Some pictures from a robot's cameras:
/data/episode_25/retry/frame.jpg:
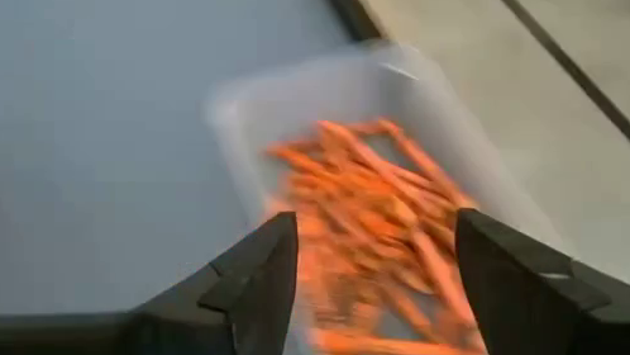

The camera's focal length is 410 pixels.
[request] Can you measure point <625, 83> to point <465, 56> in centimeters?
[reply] around 60.1 centimeters
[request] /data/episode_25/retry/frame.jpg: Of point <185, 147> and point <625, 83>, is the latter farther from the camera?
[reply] yep
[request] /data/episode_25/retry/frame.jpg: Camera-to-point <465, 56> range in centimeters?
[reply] around 147.9 centimeters
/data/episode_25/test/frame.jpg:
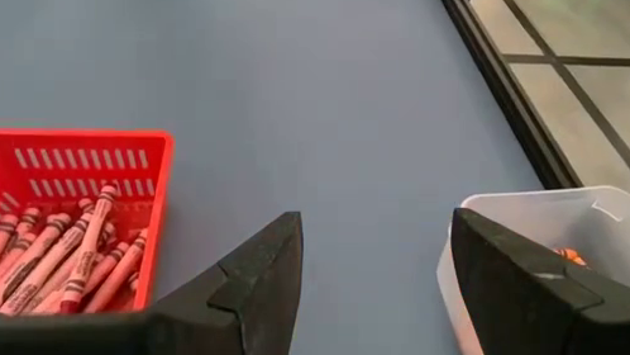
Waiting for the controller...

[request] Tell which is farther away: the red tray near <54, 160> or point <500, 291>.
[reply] the red tray near <54, 160>
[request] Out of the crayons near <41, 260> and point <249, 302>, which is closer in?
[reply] point <249, 302>
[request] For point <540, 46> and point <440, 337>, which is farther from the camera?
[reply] point <540, 46>
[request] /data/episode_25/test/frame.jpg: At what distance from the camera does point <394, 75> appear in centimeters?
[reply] around 40.6 centimeters
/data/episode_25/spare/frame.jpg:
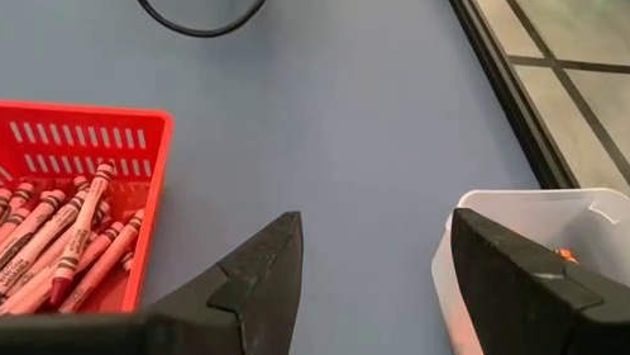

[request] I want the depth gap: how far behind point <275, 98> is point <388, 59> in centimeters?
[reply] around 5.4 centimeters
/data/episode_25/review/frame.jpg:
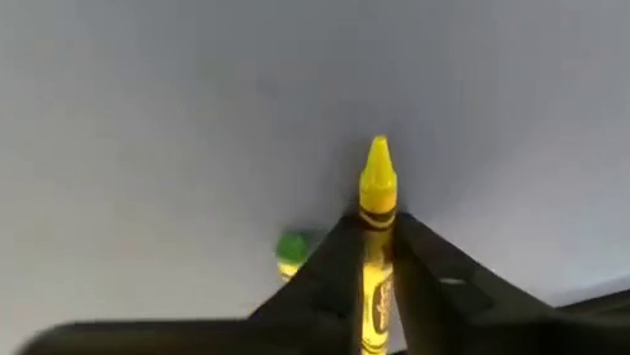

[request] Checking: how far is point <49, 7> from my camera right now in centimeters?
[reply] around 6.4 centimeters
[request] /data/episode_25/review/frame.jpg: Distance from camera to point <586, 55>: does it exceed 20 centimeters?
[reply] nope
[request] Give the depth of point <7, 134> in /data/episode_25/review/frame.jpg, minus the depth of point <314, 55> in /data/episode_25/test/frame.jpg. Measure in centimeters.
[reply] -33.3 centimeters
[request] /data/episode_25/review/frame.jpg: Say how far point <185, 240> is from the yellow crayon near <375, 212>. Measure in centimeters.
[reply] around 4.7 centimeters
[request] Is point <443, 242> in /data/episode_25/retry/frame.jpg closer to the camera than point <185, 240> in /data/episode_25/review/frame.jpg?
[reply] nope
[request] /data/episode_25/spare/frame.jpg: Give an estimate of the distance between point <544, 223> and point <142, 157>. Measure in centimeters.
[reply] around 26.9 centimeters
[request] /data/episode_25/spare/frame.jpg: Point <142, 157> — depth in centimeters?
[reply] around 26.9 centimeters
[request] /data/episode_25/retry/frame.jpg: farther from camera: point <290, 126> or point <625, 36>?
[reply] point <625, 36>
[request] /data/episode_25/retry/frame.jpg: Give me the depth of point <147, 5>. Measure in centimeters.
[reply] around 33.7 centimeters
